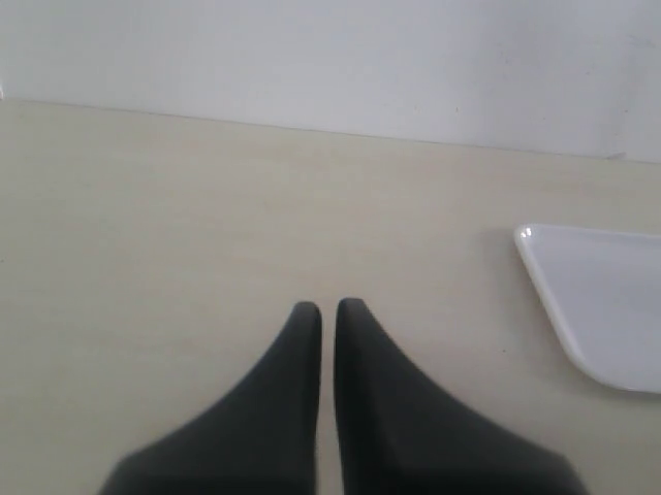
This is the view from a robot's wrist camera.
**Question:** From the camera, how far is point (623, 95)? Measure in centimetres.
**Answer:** 63.5 centimetres

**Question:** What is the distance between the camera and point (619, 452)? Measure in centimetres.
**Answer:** 30.8 centimetres

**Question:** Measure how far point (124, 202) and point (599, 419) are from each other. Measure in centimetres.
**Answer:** 43.2 centimetres

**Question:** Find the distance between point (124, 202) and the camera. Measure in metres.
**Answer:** 0.495 metres

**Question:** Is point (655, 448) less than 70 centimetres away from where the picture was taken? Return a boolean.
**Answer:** True

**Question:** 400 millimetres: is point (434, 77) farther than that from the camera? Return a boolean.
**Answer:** True

